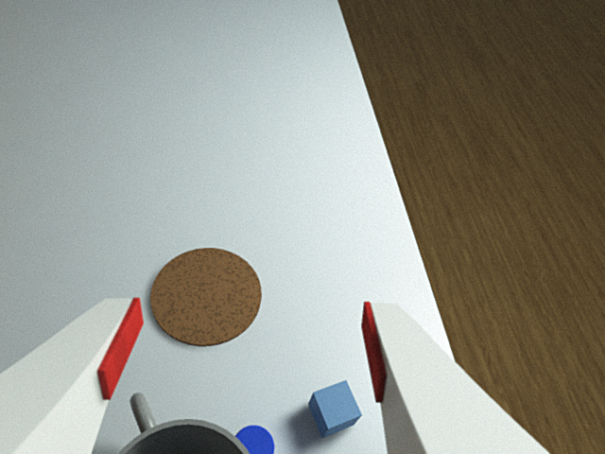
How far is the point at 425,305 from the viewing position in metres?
0.46

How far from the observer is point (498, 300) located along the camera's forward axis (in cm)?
133.0

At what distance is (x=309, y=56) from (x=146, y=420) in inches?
21.46

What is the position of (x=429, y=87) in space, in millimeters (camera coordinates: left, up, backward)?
(-503, 552, -1891)

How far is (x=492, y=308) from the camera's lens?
131.1 centimetres

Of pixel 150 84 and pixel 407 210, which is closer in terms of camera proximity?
pixel 150 84

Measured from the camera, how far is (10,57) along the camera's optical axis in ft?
1.95

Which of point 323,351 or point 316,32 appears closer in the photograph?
point 323,351

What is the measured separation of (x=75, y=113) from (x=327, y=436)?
17.48 inches

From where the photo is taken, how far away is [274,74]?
2.117 feet

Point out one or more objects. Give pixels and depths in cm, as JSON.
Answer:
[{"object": "coaster", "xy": [206, 297], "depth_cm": 43.0}, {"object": "cube", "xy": [334, 409], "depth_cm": 36.1}, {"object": "cylinder", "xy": [256, 440], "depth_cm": 33.7}]

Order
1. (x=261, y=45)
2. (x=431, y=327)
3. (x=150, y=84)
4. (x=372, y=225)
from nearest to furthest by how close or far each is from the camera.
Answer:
(x=431, y=327)
(x=372, y=225)
(x=150, y=84)
(x=261, y=45)

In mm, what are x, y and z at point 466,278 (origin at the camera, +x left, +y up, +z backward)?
(-467, -147, -1360)

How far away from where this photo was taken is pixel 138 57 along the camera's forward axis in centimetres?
62.8

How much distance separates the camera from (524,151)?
1731 mm

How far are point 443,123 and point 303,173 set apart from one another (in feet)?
4.49

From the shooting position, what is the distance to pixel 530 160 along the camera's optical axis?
1707mm

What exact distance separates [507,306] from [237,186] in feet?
3.47
